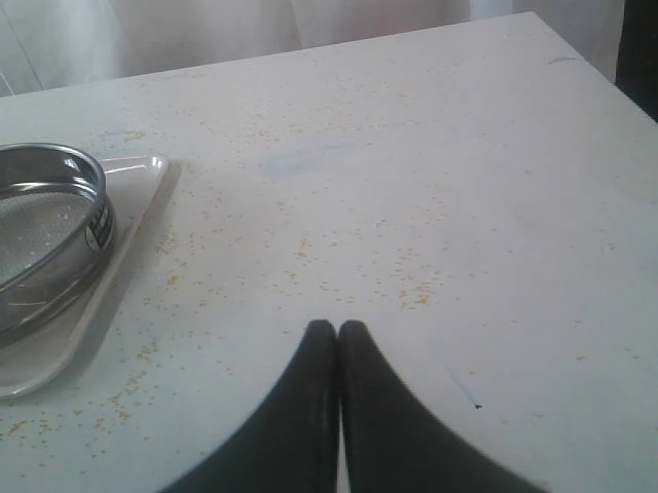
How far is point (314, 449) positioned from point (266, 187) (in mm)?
379

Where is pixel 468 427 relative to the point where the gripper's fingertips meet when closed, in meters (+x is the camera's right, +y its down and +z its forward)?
(0.068, 0.066, 0.131)

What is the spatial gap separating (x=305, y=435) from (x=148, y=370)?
0.263m

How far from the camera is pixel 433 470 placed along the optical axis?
0.200 feet

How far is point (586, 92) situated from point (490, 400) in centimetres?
35.2

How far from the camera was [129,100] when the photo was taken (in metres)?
0.629

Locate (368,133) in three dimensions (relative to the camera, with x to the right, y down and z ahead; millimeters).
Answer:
(39, -89, 484)

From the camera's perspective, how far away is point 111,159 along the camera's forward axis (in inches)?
20.12

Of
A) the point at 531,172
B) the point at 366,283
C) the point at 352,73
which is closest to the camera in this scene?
the point at 366,283

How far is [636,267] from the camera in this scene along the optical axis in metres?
0.314

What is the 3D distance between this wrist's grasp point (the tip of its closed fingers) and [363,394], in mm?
38

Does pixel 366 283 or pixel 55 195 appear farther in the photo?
pixel 55 195

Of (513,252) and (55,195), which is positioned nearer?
(513,252)

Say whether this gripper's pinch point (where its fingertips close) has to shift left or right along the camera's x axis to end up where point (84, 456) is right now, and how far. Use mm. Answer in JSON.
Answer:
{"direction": "left", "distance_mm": 129}

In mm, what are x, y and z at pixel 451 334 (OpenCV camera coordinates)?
(72, 63, 295)

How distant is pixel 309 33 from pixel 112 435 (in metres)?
0.603

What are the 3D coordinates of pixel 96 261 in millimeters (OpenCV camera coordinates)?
(-172, 26, 379)

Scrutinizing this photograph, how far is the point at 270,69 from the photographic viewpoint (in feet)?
2.102

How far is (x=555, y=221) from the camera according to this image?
35.6 centimetres

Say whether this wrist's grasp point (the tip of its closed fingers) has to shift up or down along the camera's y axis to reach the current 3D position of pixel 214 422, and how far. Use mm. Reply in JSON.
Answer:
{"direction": "down", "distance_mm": 72}

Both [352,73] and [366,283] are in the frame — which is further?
[352,73]

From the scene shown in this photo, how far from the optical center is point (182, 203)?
17.25 inches

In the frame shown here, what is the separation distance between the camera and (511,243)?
34.4 cm

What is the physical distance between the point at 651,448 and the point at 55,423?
12.00 inches

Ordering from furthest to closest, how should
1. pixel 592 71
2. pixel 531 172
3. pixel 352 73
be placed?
pixel 352 73, pixel 592 71, pixel 531 172

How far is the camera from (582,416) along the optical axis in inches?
9.76

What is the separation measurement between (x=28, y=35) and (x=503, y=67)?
2.132 feet
